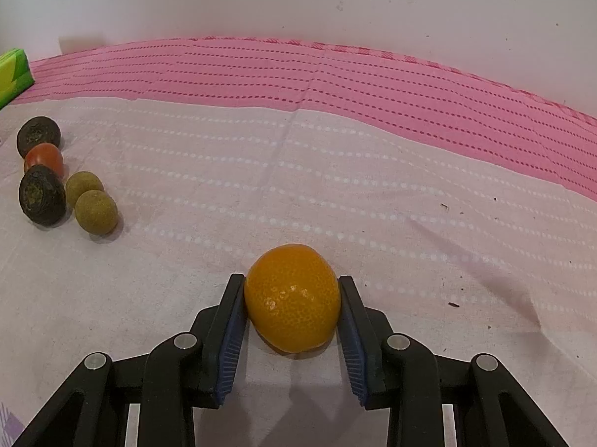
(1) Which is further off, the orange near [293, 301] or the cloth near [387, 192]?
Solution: I think the cloth.
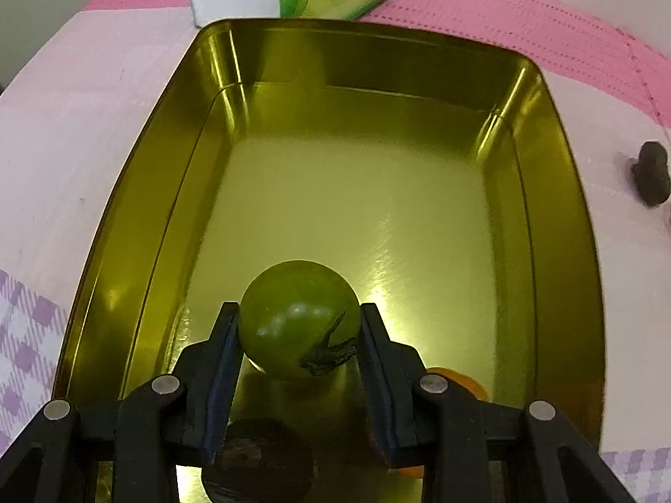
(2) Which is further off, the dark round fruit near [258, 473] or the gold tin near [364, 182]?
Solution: I think the gold tin.
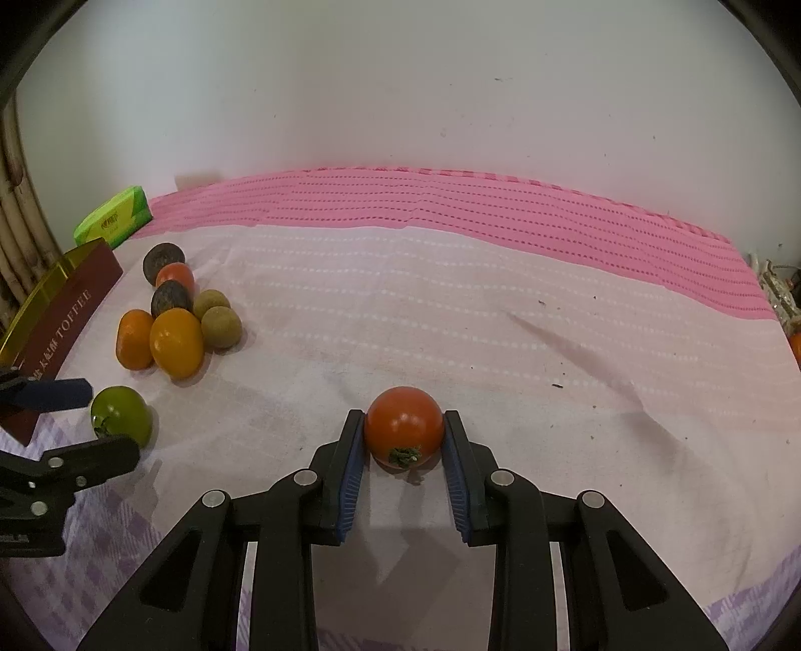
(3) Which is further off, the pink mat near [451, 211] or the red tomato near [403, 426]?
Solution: I think the pink mat.
